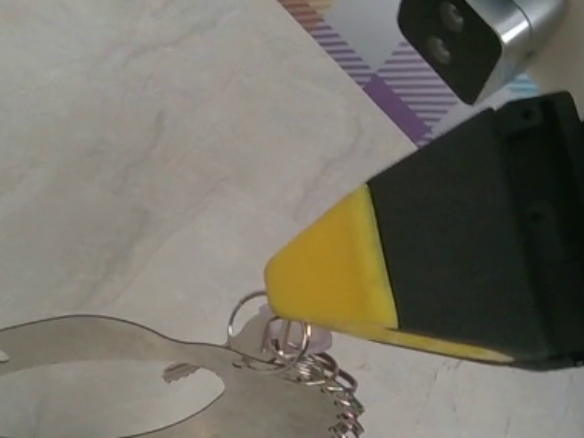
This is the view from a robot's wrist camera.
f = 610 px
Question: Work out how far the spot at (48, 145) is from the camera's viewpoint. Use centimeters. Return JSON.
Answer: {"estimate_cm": 37.6}

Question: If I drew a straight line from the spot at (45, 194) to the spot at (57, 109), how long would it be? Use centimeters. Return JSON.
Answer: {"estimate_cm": 7.2}

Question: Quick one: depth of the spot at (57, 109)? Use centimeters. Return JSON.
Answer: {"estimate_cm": 39.7}

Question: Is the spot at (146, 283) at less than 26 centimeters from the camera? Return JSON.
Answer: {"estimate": false}

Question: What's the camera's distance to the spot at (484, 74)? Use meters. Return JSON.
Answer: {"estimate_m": 0.186}

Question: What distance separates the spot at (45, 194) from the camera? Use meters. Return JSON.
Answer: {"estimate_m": 0.354}

